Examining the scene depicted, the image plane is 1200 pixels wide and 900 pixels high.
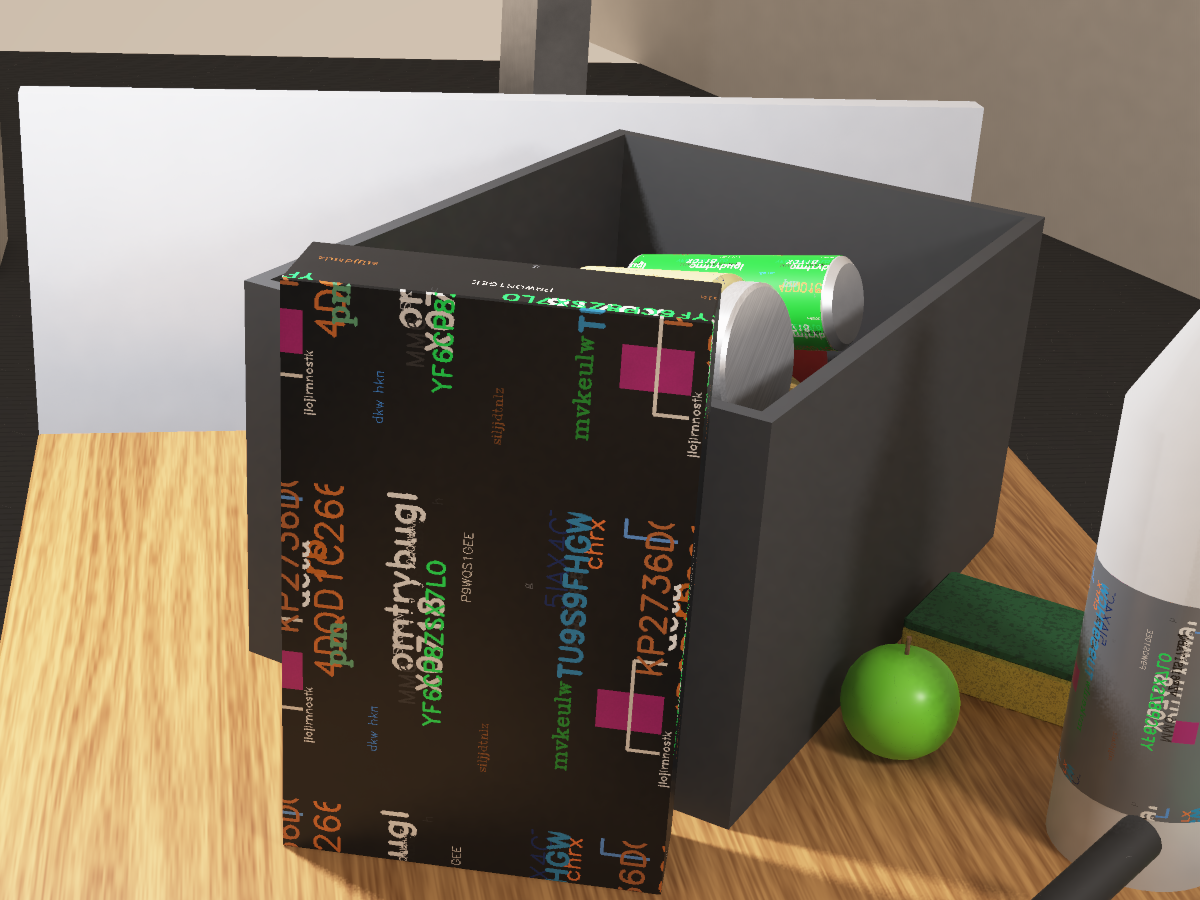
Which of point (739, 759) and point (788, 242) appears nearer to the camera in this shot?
point (739, 759)

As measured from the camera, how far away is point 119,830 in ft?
3.054

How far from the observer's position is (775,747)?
3.265 ft

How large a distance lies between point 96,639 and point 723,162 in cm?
50.7

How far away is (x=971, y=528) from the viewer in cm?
123.0

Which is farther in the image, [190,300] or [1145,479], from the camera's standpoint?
[190,300]

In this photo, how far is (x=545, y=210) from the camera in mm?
1242

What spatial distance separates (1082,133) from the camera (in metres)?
4.121

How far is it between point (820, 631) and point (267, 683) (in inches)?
11.90

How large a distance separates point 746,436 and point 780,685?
0.159m

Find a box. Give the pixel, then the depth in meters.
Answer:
(488, 558), 0.851 meters

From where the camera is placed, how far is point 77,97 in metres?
1.358

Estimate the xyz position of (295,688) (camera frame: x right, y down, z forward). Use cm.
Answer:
(-14.0, 10.9, 89.1)

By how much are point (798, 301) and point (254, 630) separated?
353mm

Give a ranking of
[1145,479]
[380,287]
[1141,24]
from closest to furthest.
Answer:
[380,287]
[1145,479]
[1141,24]

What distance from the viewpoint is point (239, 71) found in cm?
515.3

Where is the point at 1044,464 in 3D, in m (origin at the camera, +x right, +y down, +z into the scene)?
(0.713, 0.023, 3.116)

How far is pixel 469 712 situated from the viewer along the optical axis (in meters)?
0.884
